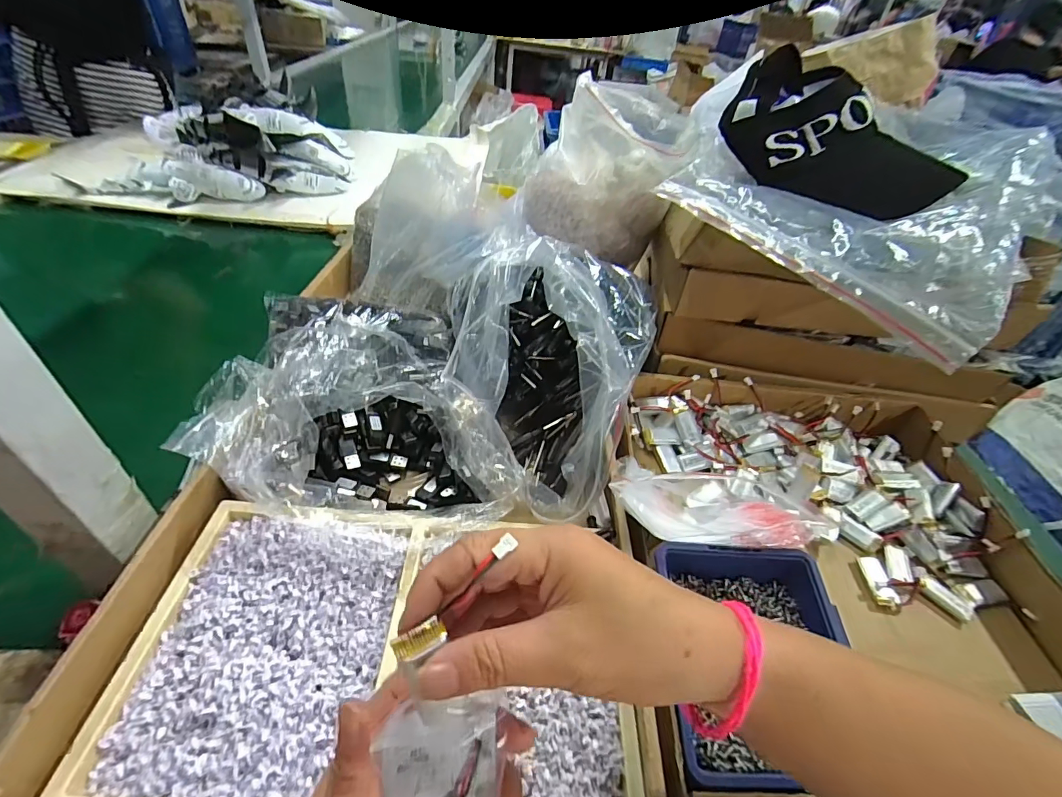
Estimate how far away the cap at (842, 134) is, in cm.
46.8
